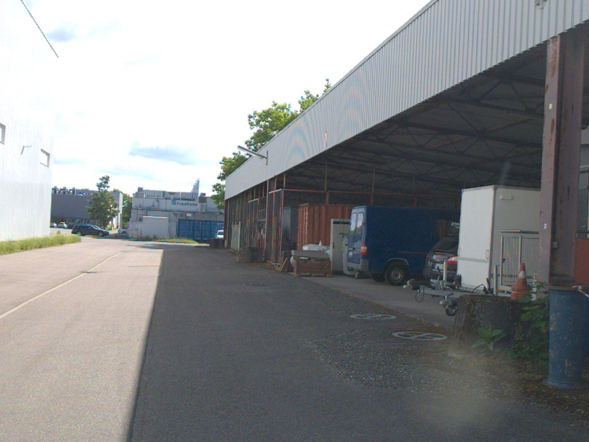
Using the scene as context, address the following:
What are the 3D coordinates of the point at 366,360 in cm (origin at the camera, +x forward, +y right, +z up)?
(872, 86, -159)

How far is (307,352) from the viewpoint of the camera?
9.38m

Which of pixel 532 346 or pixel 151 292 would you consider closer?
pixel 532 346

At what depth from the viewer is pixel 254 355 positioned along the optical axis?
8918 mm

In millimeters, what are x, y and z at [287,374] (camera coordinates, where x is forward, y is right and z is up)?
(7796, -79, -1570)

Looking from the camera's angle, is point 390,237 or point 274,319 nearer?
point 274,319

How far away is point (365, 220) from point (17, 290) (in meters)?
10.1

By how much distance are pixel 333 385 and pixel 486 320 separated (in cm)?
247

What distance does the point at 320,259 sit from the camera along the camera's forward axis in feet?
84.4

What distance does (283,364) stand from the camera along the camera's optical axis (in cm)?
840

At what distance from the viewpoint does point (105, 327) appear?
437 inches

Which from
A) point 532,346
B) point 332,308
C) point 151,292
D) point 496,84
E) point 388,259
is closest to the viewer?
point 532,346

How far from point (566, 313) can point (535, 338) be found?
50.4 inches

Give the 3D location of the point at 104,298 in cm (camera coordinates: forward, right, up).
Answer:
(1554, -412, -160)

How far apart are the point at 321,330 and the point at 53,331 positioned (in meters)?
4.09

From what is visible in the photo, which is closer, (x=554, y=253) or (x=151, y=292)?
(x=554, y=253)

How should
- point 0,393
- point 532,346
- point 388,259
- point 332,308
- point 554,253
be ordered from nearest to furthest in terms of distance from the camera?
point 0,393
point 532,346
point 554,253
point 332,308
point 388,259

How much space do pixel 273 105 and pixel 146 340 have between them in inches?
2492

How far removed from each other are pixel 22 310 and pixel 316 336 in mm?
5969

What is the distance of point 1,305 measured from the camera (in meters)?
13.7

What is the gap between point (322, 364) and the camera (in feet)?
27.9

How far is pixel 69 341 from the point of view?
9.79m

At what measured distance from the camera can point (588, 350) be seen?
24.6 ft
